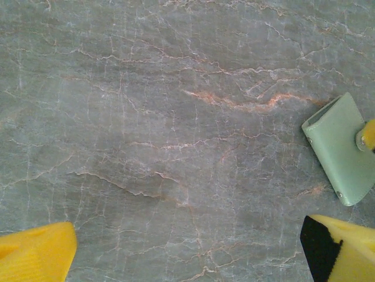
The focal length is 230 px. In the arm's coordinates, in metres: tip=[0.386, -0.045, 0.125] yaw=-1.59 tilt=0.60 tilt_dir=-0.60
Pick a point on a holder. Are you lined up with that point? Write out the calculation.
Holder: at (339, 148)
Where the gripper would land if lowered straight down: (142, 187)
Error right in the picture ≈ 0.207 m
Error up in the picture ≈ 0.032 m
Picture right, in the arm's axes = (cos(yaw), sin(yaw)) = (cos(-1.59), sin(-1.59)) = (-0.019, -1.000)
Picture up, in the arm's axes = (-sin(yaw), cos(yaw)) = (1.000, -0.019)
Move = error right · picture right + error up · picture up = 0.207 · (-0.019, -1.000) + 0.032 · (1.000, -0.019) = (0.028, -0.208) m
Target = tip + move = (0.386, -0.045) + (0.028, -0.208) = (0.414, -0.253) m
Length of the move = √(0.028² + (-0.208)²) = 0.210 m
Lined up (within 0.02 m)? 0.210 ≥ 0.02, so no
